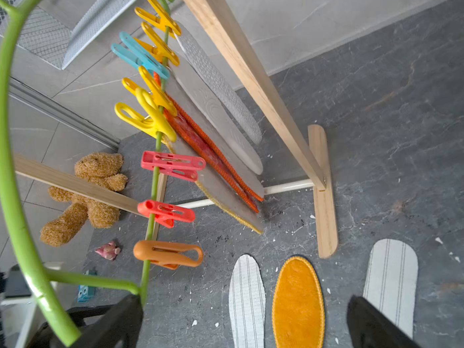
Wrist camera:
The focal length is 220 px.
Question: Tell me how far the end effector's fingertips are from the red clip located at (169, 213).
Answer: 12.2cm

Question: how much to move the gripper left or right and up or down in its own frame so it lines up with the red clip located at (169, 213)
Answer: left 6.9cm, then down 2.4cm

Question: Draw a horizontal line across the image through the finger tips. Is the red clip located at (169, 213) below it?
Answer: no

